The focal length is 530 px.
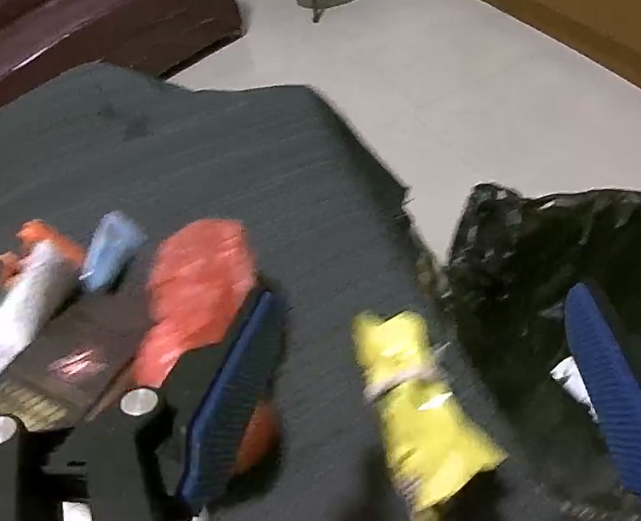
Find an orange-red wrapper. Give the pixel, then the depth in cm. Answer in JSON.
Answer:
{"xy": [197, 294], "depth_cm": 16.1}

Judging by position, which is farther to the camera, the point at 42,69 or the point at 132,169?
the point at 42,69

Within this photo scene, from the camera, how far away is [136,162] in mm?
304

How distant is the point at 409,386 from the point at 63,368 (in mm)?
119

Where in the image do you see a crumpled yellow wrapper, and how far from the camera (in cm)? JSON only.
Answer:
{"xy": [423, 422], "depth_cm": 14.7}

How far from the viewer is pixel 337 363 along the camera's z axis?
7.17 inches

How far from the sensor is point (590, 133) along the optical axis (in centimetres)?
96.8

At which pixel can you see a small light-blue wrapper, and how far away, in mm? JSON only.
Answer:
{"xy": [112, 248], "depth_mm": 233}

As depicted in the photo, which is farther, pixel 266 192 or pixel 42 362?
pixel 266 192

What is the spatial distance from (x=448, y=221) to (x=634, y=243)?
24.84 inches

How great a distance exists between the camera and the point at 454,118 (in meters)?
1.109

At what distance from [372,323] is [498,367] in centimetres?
14.9

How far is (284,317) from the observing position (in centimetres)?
20.1

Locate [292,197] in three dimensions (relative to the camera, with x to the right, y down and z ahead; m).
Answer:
(-0.013, -0.029, 0.245)

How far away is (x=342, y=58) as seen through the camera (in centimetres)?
138.3

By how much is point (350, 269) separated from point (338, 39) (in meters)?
1.411

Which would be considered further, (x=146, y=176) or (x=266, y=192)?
(x=146, y=176)

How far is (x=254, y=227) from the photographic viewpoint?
0.239 meters

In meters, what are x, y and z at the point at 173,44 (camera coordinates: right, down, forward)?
(-0.486, -0.647, 1.504)

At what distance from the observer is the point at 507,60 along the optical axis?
1.196 m

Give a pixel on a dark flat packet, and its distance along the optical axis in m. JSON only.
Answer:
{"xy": [74, 363], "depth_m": 0.170}
